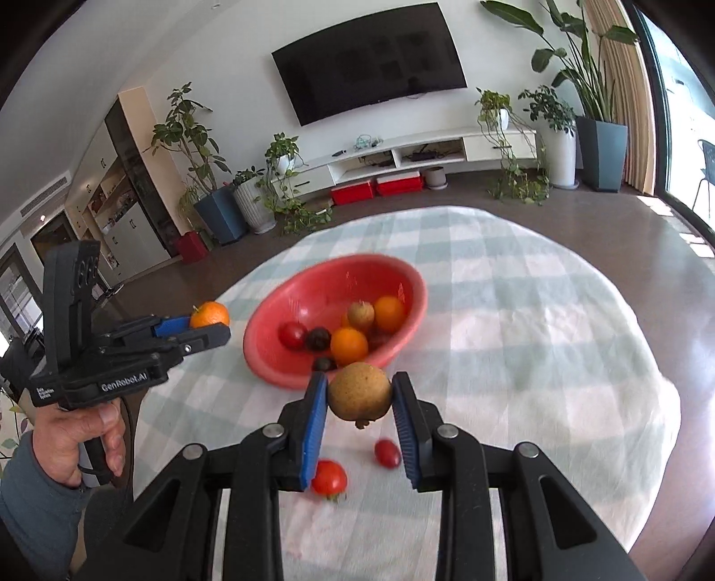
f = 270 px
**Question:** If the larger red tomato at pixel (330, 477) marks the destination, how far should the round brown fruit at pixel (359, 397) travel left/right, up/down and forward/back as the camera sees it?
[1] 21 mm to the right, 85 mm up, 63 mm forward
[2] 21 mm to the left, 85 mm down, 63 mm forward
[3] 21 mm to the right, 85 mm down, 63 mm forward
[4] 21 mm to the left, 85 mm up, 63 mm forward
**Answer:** 2

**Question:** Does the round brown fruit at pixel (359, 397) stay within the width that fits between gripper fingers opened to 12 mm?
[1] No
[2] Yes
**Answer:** 1

